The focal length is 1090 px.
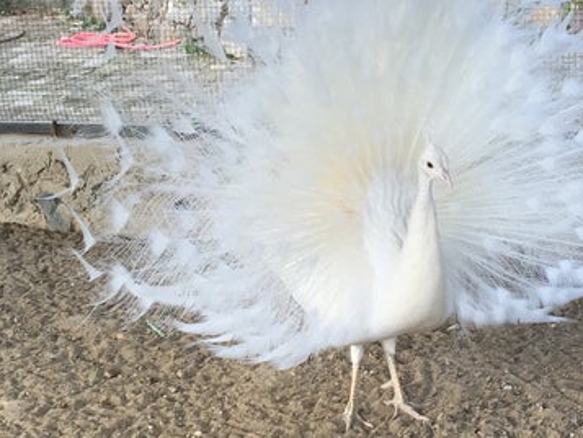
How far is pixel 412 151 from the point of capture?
3.02m

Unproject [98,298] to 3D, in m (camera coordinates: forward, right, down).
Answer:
(4.33, -0.75, 0.31)

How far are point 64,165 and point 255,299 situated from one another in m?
2.11

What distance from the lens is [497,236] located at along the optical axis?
10.7 ft

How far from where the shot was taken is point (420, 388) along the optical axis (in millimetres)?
3556

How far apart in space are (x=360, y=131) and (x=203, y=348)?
125 cm

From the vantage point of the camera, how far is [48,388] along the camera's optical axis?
3640 mm

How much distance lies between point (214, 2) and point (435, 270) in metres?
1.89

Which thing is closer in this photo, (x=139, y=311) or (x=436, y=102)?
(x=436, y=102)

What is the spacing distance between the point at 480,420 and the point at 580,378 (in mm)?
452

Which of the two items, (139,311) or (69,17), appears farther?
(69,17)

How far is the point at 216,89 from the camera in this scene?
10.7 ft

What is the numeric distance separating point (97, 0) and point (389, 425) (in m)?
3.86

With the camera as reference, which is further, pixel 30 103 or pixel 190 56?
pixel 30 103

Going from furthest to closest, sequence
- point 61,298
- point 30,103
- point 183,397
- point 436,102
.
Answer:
point 30,103 > point 61,298 > point 183,397 > point 436,102

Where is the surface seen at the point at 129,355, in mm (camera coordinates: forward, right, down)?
(3861, -564, 477)

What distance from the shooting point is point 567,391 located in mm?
3449

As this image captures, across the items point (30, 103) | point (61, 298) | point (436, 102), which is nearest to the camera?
point (436, 102)

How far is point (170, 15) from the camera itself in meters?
5.89

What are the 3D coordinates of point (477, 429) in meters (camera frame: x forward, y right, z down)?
(3.26, 0.56, 0.63)

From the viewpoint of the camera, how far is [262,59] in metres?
3.05

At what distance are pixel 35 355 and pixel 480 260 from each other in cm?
163

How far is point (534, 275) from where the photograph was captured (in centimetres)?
341
